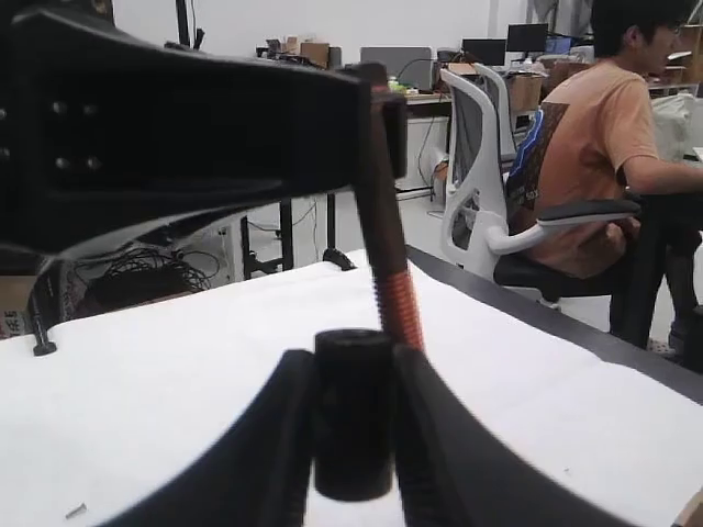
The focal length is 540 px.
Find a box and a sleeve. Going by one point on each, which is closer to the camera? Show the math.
Box: pixel (525, 87), depth: about 328.6 cm
Sleeve: pixel (626, 115), depth: about 133.9 cm
Depths: 133.9 < 328.6
Closer: sleeve
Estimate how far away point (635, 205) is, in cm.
134.8
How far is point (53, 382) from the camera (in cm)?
53.8
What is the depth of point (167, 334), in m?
0.63
